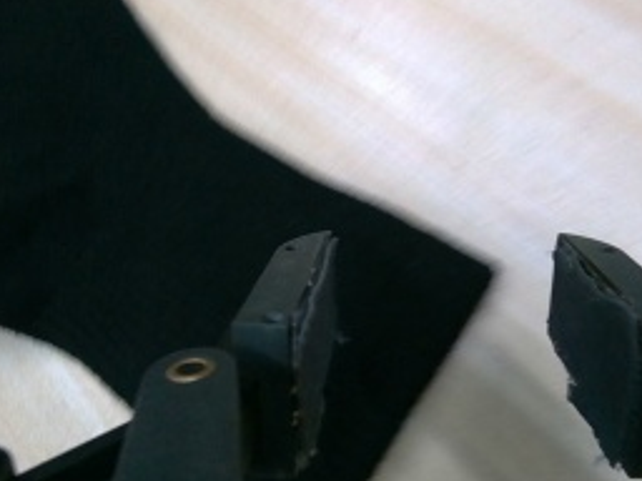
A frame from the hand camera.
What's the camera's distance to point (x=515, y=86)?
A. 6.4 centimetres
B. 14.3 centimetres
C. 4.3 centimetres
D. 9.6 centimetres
B
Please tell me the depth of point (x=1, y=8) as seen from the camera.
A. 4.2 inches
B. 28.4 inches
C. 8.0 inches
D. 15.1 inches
C
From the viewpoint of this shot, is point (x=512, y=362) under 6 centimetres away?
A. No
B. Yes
A
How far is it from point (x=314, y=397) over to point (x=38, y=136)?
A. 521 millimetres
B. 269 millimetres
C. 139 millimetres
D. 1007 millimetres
C
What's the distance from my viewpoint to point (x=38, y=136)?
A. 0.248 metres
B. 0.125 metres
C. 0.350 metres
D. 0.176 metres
D
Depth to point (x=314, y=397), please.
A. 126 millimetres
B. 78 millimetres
B
